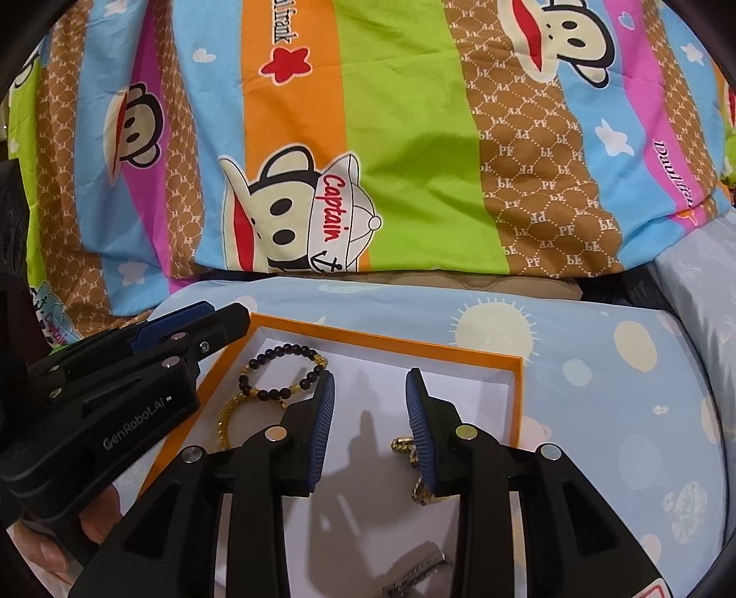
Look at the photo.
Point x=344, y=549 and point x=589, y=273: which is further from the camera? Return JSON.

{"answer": "point x=589, y=273"}

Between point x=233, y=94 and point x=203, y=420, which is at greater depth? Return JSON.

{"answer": "point x=233, y=94"}

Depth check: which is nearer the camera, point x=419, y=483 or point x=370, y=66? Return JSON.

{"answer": "point x=419, y=483"}

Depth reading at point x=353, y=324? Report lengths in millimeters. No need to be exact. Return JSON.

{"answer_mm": 233}

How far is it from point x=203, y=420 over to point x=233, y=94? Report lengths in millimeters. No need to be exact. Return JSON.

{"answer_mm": 378}

